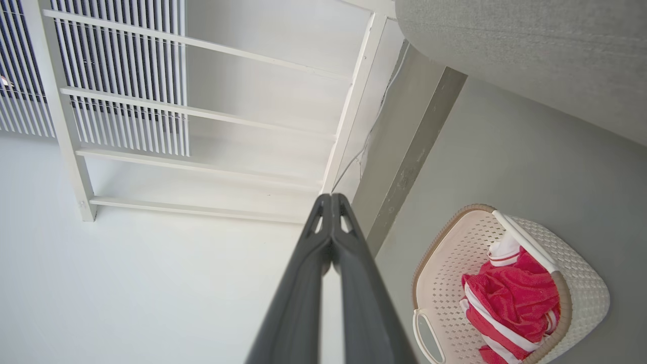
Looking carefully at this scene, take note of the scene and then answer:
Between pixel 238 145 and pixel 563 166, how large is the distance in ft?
3.034

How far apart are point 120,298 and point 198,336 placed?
29.6 centimetres

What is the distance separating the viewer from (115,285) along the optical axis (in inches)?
32.23

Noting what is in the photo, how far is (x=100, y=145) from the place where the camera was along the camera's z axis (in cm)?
76.5

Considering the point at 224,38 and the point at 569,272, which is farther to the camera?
the point at 224,38

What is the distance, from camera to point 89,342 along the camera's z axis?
75.8cm

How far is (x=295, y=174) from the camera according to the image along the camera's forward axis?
1.020 m

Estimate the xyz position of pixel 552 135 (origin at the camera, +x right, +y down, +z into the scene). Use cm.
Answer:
(38.9, -7.5, 41.3)

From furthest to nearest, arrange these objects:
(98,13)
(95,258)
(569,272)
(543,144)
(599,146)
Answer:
(95,258), (98,13), (543,144), (599,146), (569,272)

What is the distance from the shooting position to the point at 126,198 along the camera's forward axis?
868mm

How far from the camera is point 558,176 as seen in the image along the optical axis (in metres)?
0.398

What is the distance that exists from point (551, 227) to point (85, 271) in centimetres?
127.0

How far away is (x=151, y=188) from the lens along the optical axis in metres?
0.901

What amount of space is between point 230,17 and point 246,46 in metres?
0.083

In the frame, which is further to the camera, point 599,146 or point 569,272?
point 599,146

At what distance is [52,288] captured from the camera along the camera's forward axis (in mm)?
764

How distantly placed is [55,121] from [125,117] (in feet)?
0.557

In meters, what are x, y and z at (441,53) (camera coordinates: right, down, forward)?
(0.150, -0.164, 0.318)

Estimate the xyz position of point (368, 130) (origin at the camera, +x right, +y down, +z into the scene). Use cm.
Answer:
(18.2, -20.3, 102.9)

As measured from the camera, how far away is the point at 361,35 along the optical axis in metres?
0.754

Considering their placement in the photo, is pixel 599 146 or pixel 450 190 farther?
pixel 450 190

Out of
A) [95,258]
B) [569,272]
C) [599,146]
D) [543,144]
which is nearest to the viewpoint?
[569,272]

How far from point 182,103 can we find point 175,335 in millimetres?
785
